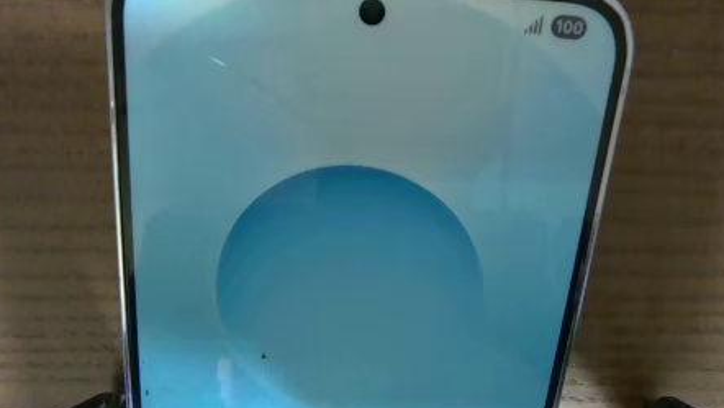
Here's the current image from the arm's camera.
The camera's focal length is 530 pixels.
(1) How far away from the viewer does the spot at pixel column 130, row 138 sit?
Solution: It's 8 cm away.
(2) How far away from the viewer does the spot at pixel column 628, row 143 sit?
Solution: It's 8 cm away.
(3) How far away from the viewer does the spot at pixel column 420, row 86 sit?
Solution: It's 7 cm away.
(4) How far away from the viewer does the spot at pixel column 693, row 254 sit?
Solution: It's 8 cm away.
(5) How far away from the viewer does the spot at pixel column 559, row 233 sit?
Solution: It's 8 cm away.
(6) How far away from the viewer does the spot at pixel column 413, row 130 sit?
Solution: It's 8 cm away.
